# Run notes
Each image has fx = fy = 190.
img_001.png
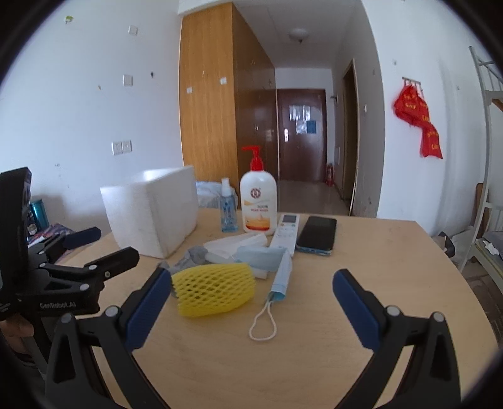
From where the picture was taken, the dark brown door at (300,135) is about 373 cm away.
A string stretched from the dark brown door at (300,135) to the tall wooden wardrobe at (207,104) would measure 268 cm.
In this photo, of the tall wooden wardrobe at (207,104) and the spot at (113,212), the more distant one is the tall wooden wardrobe at (207,104).
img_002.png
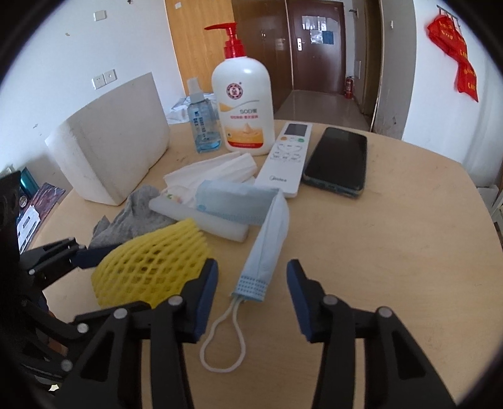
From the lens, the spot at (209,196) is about 19 cm away.
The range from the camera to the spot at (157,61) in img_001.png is 115 cm.
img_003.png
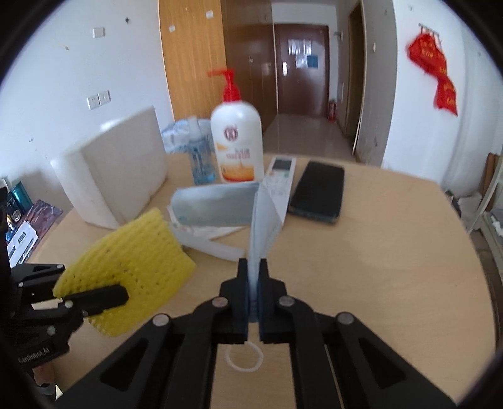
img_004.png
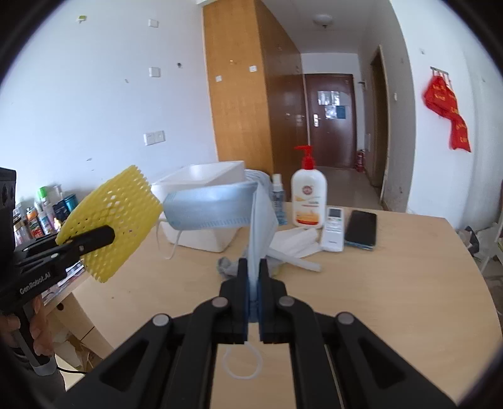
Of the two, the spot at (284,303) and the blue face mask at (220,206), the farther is the blue face mask at (220,206).
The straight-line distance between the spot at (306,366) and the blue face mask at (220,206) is 12 cm.
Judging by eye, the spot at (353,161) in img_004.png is 359 cm from the camera.
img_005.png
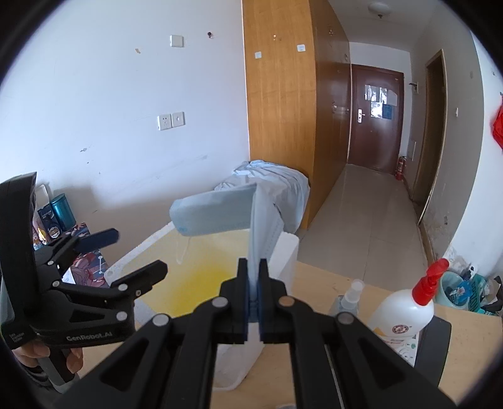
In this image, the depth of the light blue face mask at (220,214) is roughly 15 cm.
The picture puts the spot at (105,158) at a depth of 70 cm.
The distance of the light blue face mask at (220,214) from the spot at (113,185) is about 93 cm.
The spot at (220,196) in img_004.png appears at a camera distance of 14 cm.
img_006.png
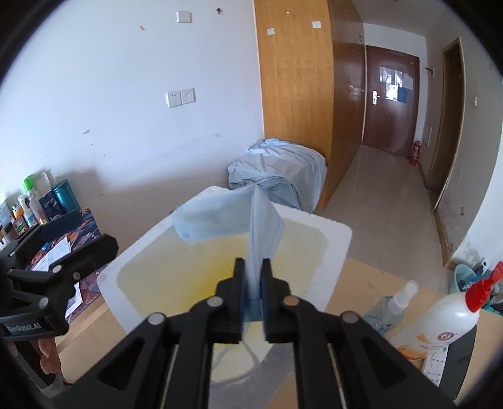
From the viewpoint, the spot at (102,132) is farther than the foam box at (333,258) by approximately 46 cm.
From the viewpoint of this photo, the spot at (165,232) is 18 cm away.
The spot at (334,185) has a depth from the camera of 179 cm.
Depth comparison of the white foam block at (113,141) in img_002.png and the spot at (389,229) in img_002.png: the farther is the white foam block at (113,141) in img_002.png.
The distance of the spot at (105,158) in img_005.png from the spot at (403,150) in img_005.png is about 415 cm.
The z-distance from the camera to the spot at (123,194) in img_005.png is 84 cm.
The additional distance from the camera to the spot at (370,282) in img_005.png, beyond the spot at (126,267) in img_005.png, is 96 cm.
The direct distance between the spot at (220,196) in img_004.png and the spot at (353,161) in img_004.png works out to 422 cm.
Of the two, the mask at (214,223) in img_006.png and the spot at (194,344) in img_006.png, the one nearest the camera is the spot at (194,344) in img_006.png.
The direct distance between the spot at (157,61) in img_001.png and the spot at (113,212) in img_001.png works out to 166 cm.
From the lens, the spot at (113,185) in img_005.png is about 77 cm away.
